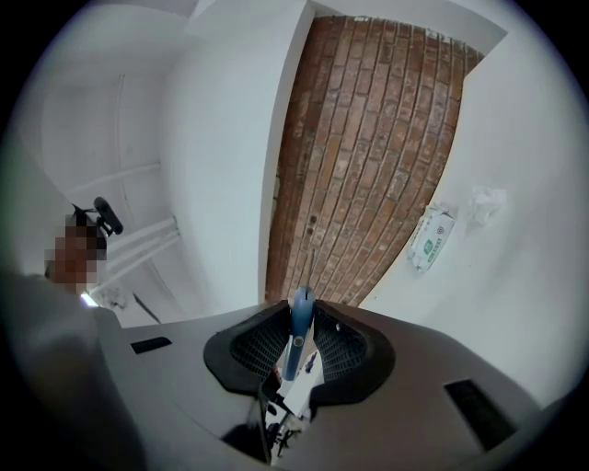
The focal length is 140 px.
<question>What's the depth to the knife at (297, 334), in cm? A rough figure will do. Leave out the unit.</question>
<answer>10</answer>
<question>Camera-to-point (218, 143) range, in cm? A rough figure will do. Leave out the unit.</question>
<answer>59</answer>
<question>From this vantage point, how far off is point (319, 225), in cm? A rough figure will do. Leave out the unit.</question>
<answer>68</answer>
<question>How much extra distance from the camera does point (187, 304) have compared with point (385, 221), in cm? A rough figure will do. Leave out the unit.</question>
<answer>172</answer>
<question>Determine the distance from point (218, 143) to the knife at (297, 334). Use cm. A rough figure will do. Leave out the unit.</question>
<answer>86</answer>
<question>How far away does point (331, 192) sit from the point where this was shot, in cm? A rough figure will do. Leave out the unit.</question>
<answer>58</answer>
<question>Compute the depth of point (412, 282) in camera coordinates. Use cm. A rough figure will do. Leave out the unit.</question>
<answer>34</answer>
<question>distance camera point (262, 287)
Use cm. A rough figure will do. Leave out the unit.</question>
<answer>104</answer>
